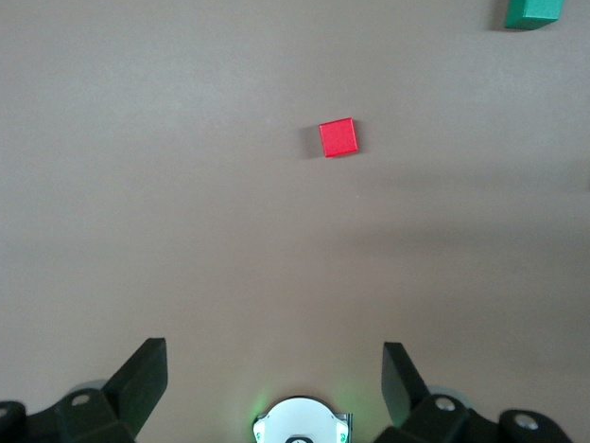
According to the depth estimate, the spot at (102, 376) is 72.2cm from the camera.
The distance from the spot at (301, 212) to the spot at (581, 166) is 45.9cm.
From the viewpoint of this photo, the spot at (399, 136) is 58.8cm away.
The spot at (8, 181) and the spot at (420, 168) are 70.5cm apart.
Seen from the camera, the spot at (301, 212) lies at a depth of 62.5cm.
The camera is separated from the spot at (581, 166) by 58.4cm.
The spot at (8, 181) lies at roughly 63.5cm from the camera.
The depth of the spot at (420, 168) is 59.7cm.
